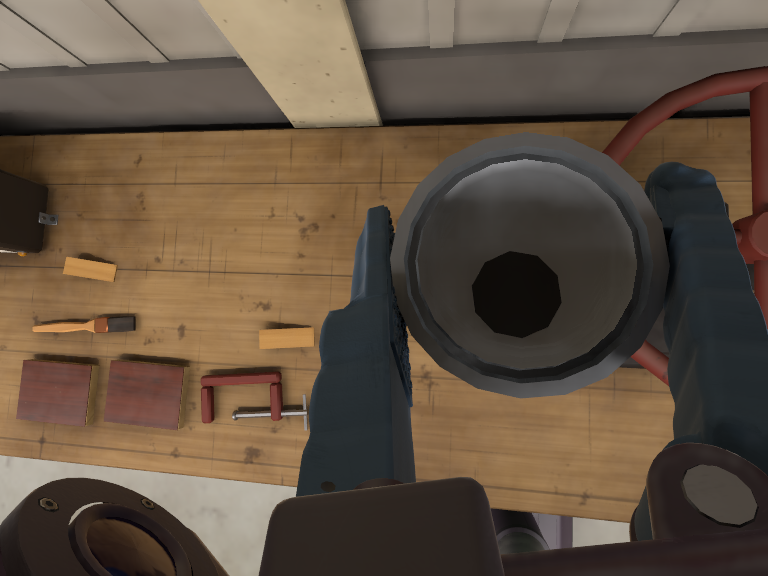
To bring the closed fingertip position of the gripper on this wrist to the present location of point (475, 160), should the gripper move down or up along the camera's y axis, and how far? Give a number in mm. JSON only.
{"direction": "up", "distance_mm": 20}

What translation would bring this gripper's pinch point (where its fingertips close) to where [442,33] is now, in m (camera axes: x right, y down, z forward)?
(0.080, -0.349, 0.395)

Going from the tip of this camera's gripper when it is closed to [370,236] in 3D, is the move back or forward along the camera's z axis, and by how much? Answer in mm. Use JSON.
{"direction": "back", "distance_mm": 31}

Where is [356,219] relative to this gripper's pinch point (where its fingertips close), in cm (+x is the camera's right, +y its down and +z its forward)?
(-5.9, -10.6, 57.9)

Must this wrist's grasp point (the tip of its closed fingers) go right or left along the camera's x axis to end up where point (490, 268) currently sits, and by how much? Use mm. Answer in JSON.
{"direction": "right", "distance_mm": 32}

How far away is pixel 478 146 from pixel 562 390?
0.297ft

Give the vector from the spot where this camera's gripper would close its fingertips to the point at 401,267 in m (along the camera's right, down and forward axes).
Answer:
(0.000, 0.019, -0.054)

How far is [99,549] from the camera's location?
68 mm

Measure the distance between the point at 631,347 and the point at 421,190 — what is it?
0.089m

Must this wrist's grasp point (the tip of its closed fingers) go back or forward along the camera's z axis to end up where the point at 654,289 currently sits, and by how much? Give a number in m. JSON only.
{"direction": "back", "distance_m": 0.067}

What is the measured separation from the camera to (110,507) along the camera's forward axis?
0.255 feet

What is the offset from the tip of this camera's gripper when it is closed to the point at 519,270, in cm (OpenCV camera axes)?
(4.2, 2.0, -5.9)

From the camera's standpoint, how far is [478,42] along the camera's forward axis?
2.030 feet

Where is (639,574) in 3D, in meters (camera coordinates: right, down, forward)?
(0.038, 0.043, 0.060)

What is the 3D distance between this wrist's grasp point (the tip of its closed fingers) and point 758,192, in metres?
0.315

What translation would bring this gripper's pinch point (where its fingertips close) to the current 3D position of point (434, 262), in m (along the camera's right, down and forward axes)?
(0.013, 0.017, -0.054)

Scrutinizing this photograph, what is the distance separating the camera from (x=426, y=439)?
729 millimetres

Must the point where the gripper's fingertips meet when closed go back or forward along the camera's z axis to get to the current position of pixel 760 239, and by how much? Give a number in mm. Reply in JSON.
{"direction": "forward", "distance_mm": 103}

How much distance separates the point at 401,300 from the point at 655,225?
0.090 m

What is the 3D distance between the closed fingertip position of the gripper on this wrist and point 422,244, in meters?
0.056
